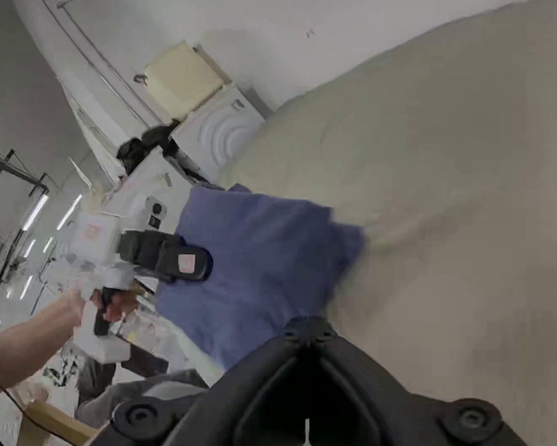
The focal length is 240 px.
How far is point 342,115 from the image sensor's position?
461mm

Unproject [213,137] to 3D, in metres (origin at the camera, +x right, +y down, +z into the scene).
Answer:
(-0.381, -0.480, 1.294)

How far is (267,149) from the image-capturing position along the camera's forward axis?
2.380ft

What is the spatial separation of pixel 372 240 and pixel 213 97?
1.425 m

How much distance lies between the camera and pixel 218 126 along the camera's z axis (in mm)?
1313

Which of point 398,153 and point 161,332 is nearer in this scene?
point 398,153

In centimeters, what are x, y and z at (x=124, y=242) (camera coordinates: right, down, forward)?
(-17.9, 2.3, 24.5)

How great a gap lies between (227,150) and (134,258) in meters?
1.203

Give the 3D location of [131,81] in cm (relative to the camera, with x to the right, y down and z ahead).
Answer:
(-139.8, -125.7, 170.6)

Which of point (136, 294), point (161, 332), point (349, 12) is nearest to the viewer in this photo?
point (136, 294)

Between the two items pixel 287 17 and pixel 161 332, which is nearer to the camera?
pixel 287 17

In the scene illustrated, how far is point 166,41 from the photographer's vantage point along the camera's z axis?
1.452 m

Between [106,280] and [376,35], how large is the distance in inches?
47.47

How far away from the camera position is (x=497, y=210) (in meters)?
0.120

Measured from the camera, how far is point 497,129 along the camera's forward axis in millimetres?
147

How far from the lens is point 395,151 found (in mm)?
246

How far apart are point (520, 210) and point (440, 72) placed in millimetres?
334

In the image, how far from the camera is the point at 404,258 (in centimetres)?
16.2

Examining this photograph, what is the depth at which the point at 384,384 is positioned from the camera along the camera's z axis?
56 millimetres

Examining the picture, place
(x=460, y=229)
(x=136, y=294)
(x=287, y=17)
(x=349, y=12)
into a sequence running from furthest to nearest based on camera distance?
(x=287, y=17) > (x=349, y=12) > (x=136, y=294) > (x=460, y=229)

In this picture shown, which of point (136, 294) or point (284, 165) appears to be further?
point (284, 165)

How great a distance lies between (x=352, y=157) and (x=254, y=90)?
4.762 feet

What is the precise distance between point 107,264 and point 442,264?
13.43 inches
